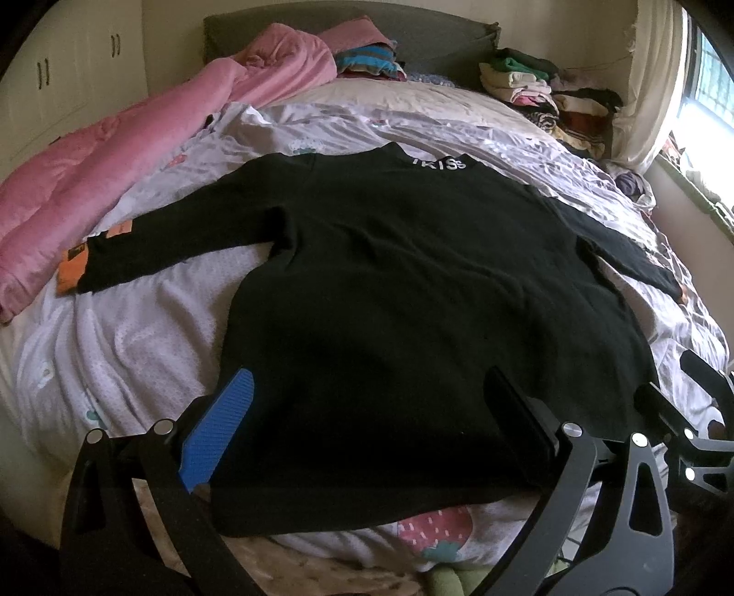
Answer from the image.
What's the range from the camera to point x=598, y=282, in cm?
27.0 centimetres
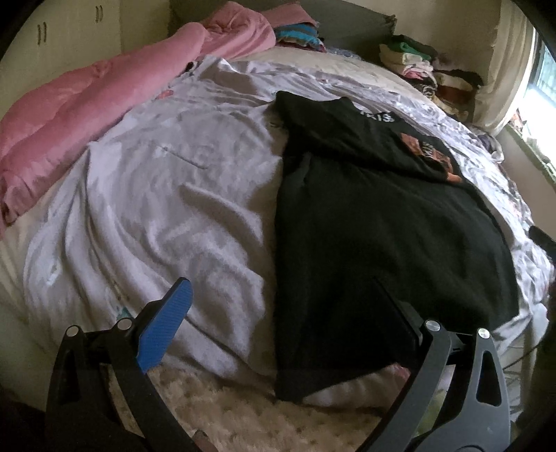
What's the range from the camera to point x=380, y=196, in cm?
22.5 centimetres
